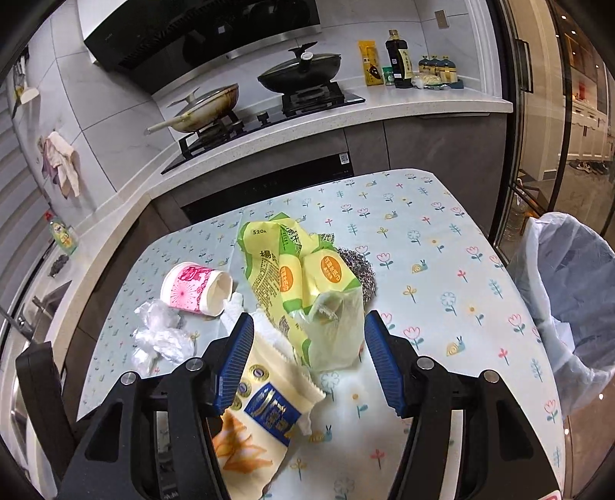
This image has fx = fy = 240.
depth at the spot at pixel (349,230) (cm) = 31.0
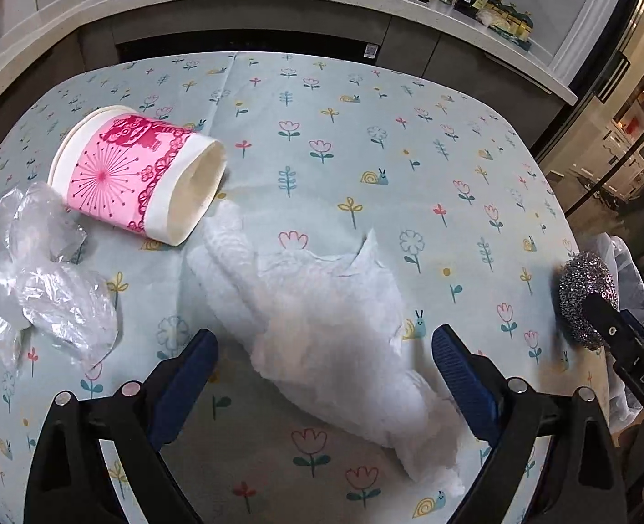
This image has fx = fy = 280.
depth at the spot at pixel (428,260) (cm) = 15.2
